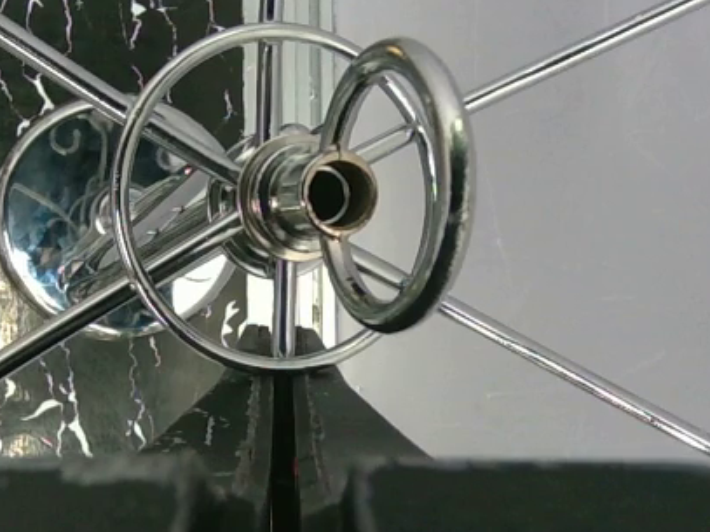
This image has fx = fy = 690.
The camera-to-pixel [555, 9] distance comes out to 29.1cm.
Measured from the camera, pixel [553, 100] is 29.4cm away.
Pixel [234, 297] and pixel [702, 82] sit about 29.0cm from each other.
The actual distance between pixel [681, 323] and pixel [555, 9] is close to 13.8cm.
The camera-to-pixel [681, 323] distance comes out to 24.5cm.
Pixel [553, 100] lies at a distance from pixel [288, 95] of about 21.3cm.
